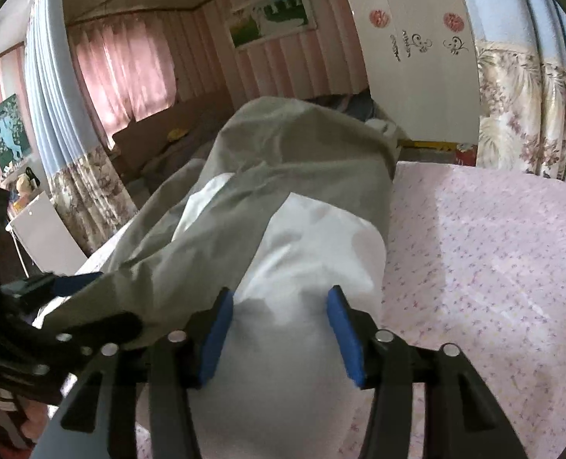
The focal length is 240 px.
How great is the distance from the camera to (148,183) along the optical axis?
204.8 cm

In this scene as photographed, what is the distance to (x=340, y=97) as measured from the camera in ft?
7.807

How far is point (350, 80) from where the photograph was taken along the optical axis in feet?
8.035

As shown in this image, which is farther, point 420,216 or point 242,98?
point 242,98

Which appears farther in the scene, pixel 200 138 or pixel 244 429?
pixel 200 138

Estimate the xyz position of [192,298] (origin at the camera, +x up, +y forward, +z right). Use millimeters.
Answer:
(-41, 128, -53)

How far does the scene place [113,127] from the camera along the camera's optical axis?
6.230 feet

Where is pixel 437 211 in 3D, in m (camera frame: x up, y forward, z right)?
(0.022, 0.253, 0.195)

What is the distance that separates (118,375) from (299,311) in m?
0.081

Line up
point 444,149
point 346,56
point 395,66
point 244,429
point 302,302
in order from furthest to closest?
1. point 346,56
2. point 444,149
3. point 395,66
4. point 302,302
5. point 244,429

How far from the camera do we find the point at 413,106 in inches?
73.87

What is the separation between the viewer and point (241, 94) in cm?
316.0

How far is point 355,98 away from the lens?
7.045 ft

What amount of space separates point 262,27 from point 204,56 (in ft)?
3.291

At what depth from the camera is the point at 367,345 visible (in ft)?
0.235

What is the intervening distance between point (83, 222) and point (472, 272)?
5.715 feet

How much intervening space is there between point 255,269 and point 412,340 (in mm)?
131

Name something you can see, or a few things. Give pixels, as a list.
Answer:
- white box [43, 238]
